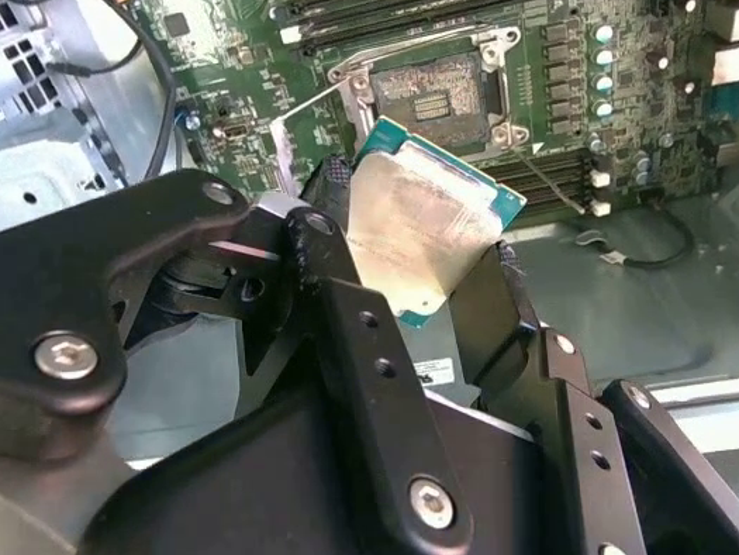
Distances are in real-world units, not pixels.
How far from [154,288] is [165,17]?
0.239m

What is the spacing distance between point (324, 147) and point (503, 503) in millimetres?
274

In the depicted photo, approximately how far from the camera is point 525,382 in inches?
4.35

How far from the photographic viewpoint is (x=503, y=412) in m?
0.111

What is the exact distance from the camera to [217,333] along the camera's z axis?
0.346 metres

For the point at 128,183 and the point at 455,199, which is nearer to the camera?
the point at 455,199

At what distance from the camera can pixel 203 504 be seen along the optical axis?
0.057m

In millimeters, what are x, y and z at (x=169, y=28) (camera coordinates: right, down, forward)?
(-104, -130, 287)

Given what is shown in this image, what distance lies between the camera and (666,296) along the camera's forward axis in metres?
0.281

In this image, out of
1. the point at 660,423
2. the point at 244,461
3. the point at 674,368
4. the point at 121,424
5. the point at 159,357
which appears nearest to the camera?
the point at 244,461

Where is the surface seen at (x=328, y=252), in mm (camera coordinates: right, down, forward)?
(-8, -5, 105)

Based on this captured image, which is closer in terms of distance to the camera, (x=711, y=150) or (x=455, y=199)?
(x=455, y=199)

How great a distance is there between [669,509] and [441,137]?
251 mm

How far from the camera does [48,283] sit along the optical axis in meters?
0.068

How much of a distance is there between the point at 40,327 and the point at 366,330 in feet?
0.140

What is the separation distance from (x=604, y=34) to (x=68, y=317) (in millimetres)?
289

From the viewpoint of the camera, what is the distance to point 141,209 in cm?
8.9

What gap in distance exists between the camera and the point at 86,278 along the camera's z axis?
7.1 centimetres

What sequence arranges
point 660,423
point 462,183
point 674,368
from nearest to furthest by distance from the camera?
1. point 660,423
2. point 462,183
3. point 674,368

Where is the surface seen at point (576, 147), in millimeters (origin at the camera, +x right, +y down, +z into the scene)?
(119, -75, 319)

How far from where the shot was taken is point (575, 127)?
312 millimetres

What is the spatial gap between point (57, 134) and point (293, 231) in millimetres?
193

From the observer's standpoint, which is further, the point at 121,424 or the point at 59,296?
the point at 121,424
